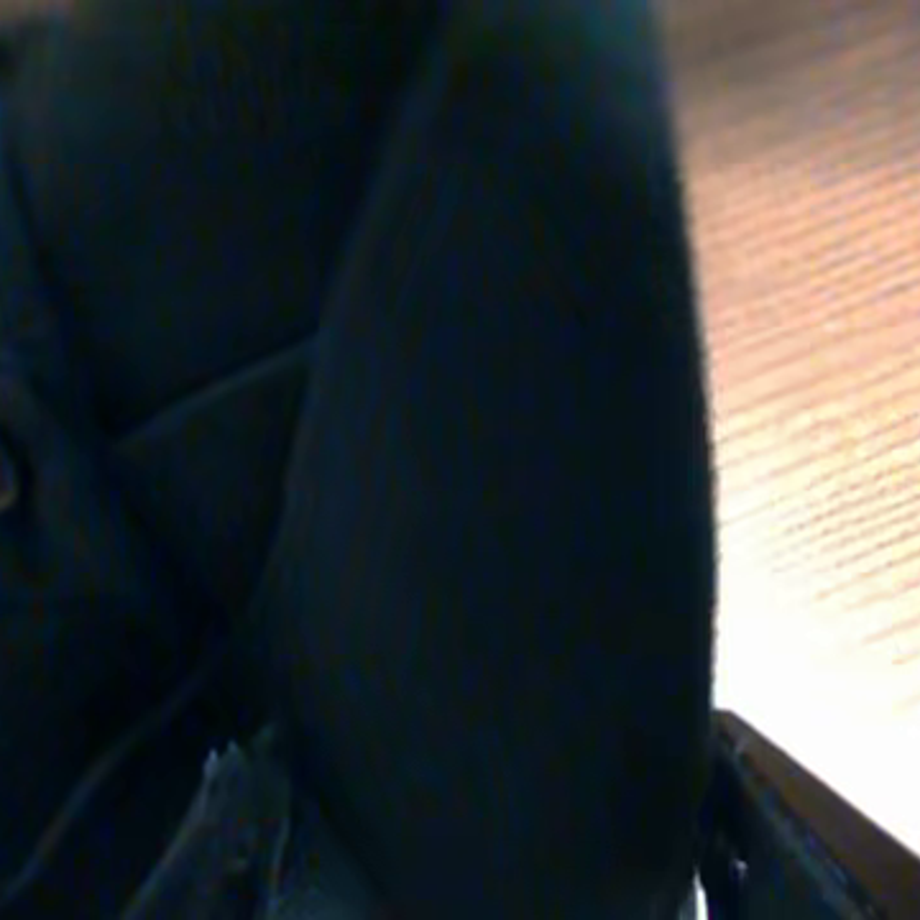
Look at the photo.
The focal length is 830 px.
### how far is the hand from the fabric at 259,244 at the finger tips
0.097 m

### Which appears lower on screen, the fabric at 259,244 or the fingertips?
the fingertips

